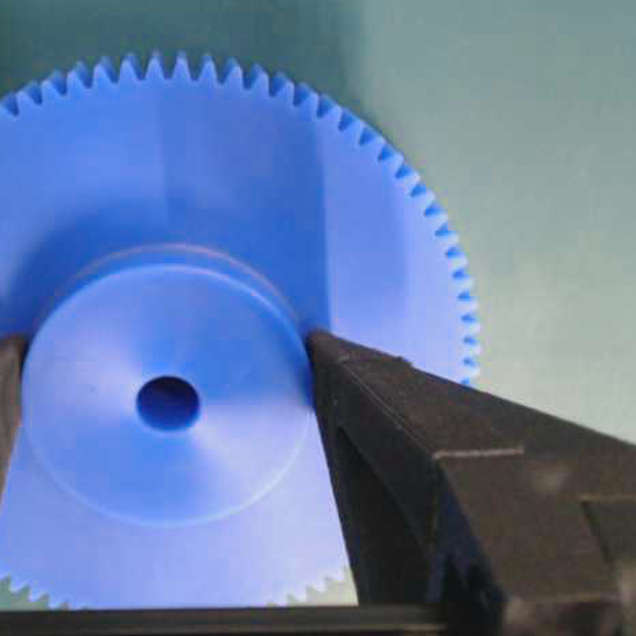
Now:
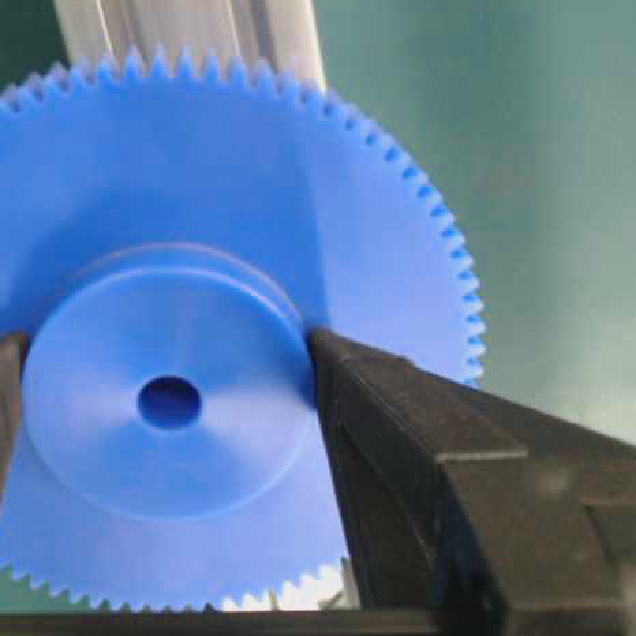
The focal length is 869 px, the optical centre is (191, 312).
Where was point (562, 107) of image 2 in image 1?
out of view
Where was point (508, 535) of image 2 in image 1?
on the gripper
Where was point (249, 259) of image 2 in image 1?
moved
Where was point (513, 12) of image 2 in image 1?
out of view
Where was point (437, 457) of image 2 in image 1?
on the gripper
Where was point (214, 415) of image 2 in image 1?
moved
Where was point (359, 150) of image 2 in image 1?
moved
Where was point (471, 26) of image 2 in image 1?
out of view
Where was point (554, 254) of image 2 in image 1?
out of view
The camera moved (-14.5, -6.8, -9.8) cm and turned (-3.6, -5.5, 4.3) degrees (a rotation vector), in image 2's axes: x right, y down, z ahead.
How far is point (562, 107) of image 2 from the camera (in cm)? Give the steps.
Match in image 1: out of view, so can't triangulate
Depth ≈ 23.7 cm
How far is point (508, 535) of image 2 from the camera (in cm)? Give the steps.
Match in image 1: it moves with the camera, so can't triangulate
Depth ≈ 8.6 cm
